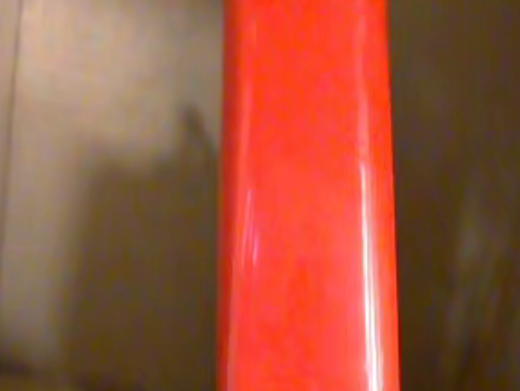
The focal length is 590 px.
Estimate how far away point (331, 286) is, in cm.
6.8
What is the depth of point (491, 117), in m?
0.15
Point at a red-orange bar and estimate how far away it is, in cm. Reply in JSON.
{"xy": [308, 340], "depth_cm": 6.6}
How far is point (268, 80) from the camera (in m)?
0.07
